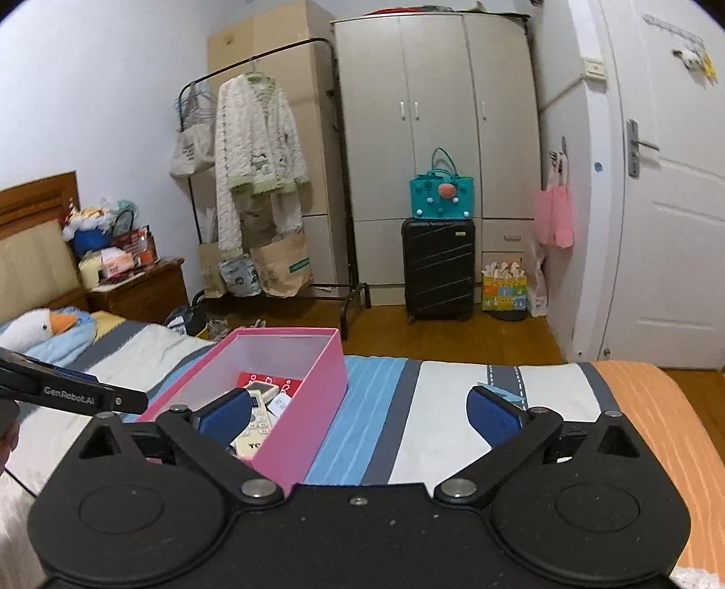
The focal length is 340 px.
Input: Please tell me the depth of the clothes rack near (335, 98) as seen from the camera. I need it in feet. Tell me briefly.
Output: It's roughly 5.4 feet from the lens.
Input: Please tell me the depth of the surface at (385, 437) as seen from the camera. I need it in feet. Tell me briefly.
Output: It's roughly 1.5 feet from the lens.
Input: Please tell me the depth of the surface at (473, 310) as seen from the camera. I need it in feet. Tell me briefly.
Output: It's roughly 5.9 feet from the lens.
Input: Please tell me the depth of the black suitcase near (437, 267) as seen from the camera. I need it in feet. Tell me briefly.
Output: It's roughly 5.3 feet from the lens.
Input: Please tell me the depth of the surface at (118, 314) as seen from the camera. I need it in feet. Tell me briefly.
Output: It's roughly 3.5 feet from the lens.
